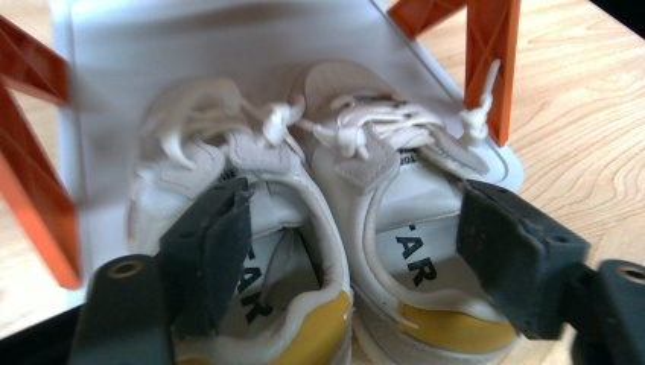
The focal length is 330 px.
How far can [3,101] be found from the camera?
12.4 centimetres

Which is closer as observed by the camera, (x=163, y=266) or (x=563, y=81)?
(x=163, y=266)

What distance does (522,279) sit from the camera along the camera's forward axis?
7.2 centimetres

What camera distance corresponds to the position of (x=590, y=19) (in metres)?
0.32

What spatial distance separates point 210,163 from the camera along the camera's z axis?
98mm

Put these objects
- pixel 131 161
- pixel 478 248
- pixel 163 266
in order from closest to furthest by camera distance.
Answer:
pixel 163 266
pixel 478 248
pixel 131 161

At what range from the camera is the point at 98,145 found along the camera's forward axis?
0.589ft

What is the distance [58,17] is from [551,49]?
1.288 feet

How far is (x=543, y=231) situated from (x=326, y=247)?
50mm

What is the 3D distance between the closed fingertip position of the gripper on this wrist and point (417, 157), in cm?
3.0

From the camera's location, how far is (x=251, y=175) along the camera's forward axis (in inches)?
3.88

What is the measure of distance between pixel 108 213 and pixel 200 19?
165 mm

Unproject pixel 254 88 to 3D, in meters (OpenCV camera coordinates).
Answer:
(-0.044, -0.061, 0.214)

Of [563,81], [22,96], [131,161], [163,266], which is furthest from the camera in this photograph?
[563,81]

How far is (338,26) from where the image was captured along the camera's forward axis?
0.26m

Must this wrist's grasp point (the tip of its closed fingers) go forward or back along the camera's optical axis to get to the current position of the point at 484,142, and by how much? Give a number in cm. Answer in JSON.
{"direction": "forward", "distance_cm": 9.4}

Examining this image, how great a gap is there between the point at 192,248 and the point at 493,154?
0.19 meters

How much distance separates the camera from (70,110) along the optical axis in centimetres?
18.8

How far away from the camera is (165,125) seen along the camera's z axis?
0.346 ft

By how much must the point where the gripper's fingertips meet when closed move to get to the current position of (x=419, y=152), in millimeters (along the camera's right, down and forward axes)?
(25, -18, 5)

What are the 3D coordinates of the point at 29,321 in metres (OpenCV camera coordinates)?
(-0.124, 0.059, 0.139)

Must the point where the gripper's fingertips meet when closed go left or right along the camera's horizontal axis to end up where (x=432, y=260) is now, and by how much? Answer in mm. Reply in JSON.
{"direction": "right", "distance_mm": 29}

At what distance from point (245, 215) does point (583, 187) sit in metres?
0.22

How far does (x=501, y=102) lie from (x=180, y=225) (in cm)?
19.3

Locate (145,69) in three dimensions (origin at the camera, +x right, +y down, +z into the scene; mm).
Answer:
(-116, -74, 214)

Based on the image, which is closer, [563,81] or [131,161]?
[131,161]

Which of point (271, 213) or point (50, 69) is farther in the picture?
point (50, 69)
